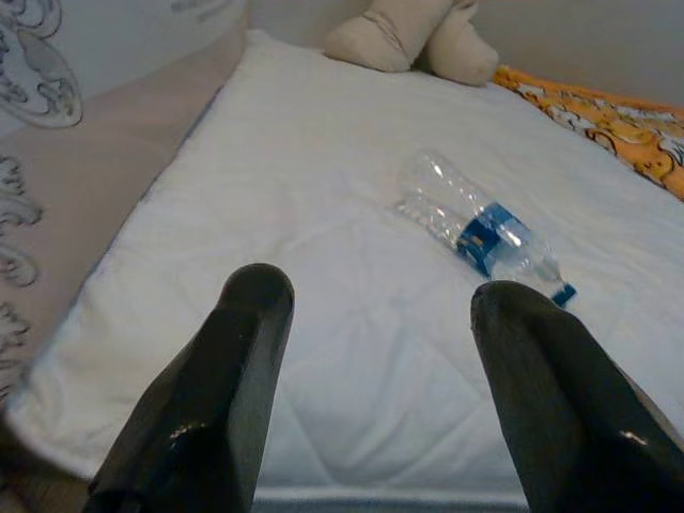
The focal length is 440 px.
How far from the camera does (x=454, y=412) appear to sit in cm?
32.0

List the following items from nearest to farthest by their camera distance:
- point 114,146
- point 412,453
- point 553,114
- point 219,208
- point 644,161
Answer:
point 412,453, point 114,146, point 219,208, point 644,161, point 553,114

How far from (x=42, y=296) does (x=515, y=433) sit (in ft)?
0.883

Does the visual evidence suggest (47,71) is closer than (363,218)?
Yes

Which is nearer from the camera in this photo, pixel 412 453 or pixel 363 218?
pixel 412 453

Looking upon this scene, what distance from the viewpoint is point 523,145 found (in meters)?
0.855

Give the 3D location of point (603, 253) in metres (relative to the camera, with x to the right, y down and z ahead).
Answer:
(0.316, -0.005, 0.536)

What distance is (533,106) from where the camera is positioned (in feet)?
3.866

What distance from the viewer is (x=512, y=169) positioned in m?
0.727

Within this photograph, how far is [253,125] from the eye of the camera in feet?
2.095

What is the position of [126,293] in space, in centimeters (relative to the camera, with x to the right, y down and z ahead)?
(-15.6, 2.5, 31.1)

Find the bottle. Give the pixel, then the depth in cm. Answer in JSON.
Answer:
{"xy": [481, 227], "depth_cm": 42.7}

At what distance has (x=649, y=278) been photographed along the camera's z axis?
50.8 centimetres

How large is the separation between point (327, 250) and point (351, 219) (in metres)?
0.069

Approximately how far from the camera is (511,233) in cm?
42.0

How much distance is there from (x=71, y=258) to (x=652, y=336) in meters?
0.500

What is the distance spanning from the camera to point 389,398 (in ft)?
1.025

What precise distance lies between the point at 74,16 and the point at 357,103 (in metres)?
0.572
